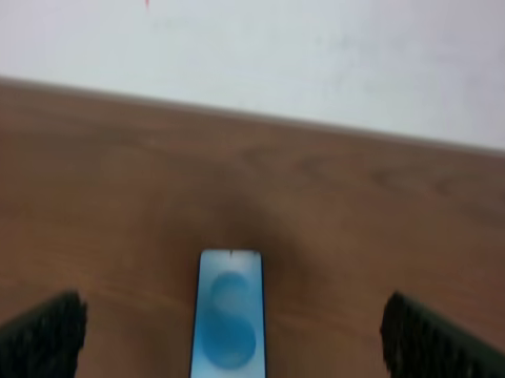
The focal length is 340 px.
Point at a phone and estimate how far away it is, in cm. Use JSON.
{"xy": [228, 330], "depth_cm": 35.3}
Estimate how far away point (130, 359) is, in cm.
33.7
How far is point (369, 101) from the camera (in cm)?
53.1
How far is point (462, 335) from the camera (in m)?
0.07
